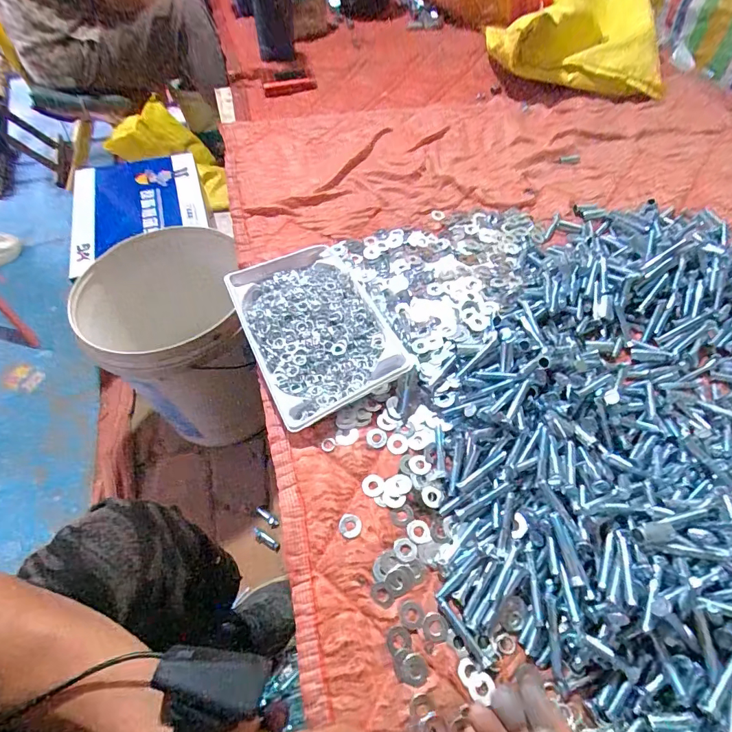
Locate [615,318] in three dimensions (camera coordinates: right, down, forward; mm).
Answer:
(296, -57, 512)

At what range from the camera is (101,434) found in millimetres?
945

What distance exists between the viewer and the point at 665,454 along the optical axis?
1.382 ft

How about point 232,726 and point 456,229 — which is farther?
point 456,229

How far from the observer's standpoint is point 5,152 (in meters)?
1.104

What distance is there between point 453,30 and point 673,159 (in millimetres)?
484

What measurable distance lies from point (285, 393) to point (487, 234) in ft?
1.176

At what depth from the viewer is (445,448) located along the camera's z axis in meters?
0.447

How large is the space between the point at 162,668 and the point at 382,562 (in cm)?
18.8

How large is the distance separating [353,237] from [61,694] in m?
0.549

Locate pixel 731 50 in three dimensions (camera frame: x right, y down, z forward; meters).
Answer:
(0.646, -0.557, 0.762)

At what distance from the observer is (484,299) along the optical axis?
0.511m

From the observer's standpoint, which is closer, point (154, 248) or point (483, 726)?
point (483, 726)

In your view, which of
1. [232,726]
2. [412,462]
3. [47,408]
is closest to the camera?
[232,726]

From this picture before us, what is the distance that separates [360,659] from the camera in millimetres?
352

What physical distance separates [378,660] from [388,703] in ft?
0.094

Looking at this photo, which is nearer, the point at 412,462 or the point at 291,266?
the point at 412,462

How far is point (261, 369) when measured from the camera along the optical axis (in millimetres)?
490

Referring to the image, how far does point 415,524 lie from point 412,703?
0.136 m

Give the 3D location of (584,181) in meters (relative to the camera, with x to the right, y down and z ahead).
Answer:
(0.336, -0.284, 0.665)

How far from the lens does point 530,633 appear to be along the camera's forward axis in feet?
1.174

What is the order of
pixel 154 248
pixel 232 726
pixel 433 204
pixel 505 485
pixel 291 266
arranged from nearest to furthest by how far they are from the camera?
pixel 232 726 < pixel 505 485 < pixel 291 266 < pixel 433 204 < pixel 154 248

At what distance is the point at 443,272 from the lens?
1.792 feet
